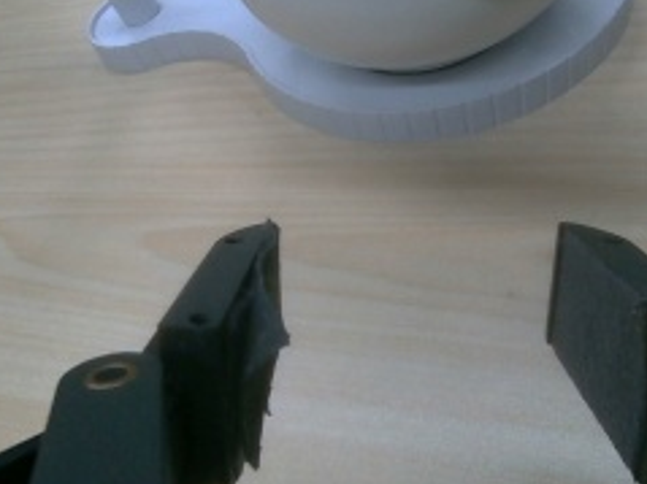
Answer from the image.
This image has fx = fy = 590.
Verify: the spot at <25, 277> has smaller depth from the camera than the spot at <185, 60>. Return a boolean.
Answer: True
Tell me if the spot at <488, 63> is nearer to the camera than 0.094 m. Return a boolean.
Answer: False
Distance of the spot at <448, 182> from the lens? Give it in m. Digits only.
Answer: 0.203
